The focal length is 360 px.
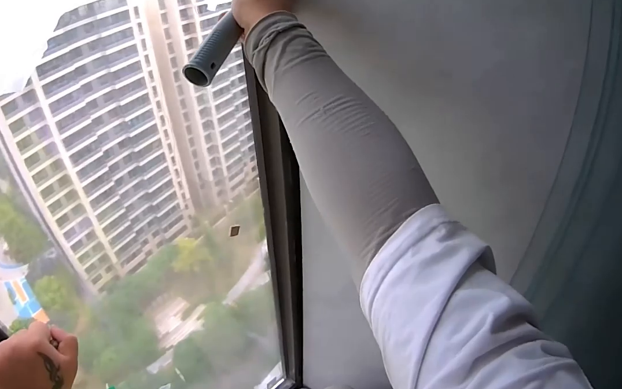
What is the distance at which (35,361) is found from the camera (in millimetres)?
224

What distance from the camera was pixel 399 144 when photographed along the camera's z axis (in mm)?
251

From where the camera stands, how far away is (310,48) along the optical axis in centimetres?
28.0

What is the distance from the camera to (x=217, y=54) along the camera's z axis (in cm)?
30.0

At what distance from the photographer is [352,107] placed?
25.9 centimetres
